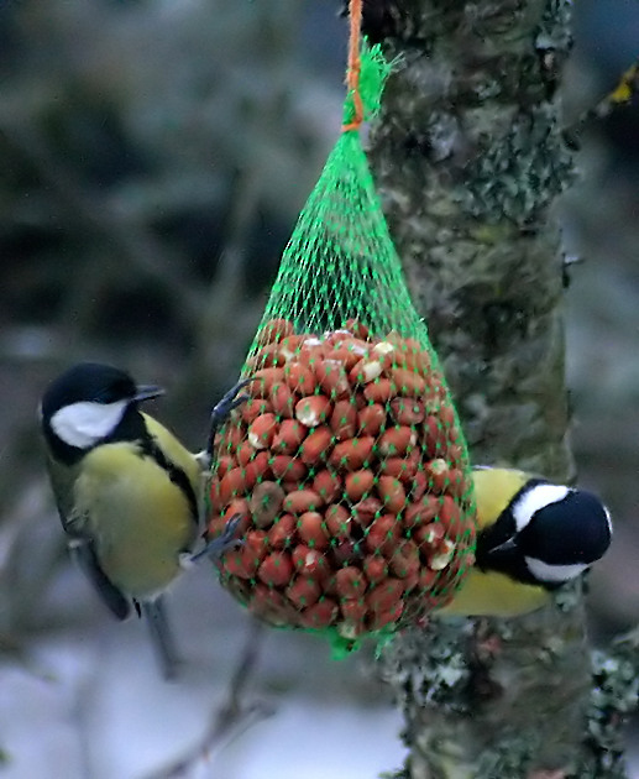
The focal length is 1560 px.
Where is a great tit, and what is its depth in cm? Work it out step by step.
Location: (126, 491)
Opposite edges: (92, 362), (173, 672)
Apparent span = √((173 − 92)² + (672 − 362)²) = 320 px
Real span ≈ 13.1 cm
Distance = focal length × real span ÷ apparent span = 1560 × 13.1 ÷ 320 = 63.9 cm
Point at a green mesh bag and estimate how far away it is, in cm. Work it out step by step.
Location: (342, 429)
Opposite edges: (338, 647), (367, 53)
Apparent span = √((367 − 338)² + (647 − 53)²) = 595 px
Real span ≈ 21.5 cm
Distance = focal length × real span ÷ apparent span = 1560 × 21.5 ÷ 595 = 56.4 cm
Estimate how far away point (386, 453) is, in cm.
55.7
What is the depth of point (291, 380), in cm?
56.8
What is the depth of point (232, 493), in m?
0.57
